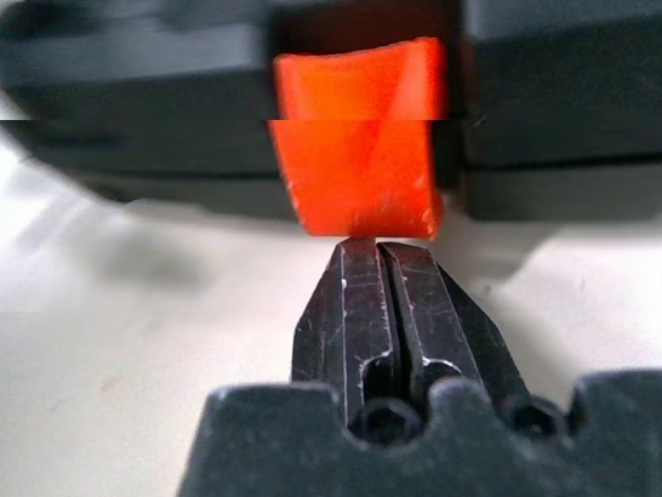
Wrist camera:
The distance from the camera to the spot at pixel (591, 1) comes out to 6.3 cm.
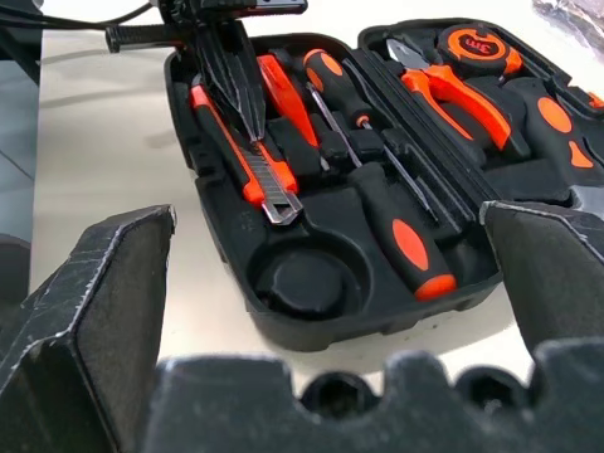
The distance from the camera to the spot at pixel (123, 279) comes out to 7.0 cm.
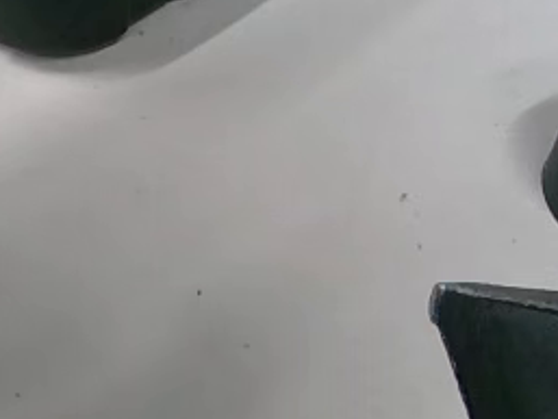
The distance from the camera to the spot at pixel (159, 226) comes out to 21.1 cm.
